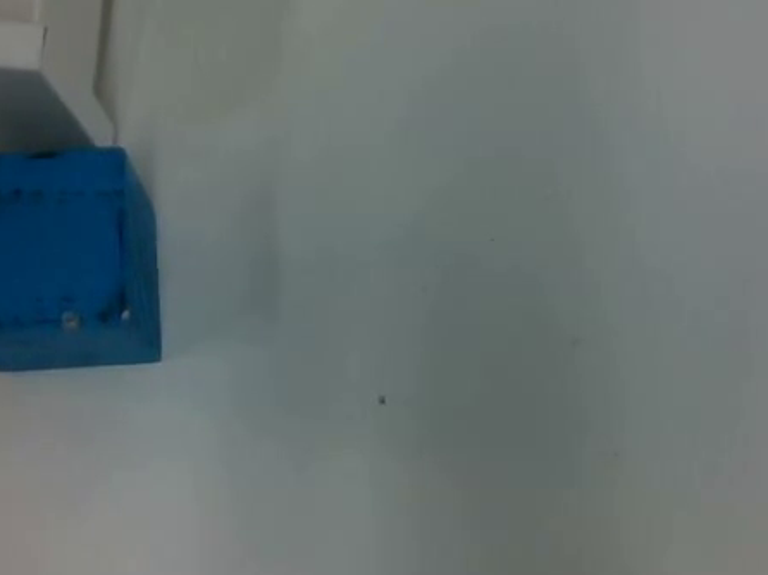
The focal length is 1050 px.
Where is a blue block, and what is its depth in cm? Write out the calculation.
Pixel: (47, 233)
Opposite edges: (40, 153), (49, 367)
Size in the image = √((49 - 40)² + (367 - 153)²) = 214 px
Real size ≈ 6.2 cm
Distance from the camera = focal length · real size / size in the image = 1050 · 6.2 / 214 = 30.4 cm
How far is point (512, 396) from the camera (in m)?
0.329
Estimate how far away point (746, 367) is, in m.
0.335
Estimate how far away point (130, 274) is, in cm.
28.4
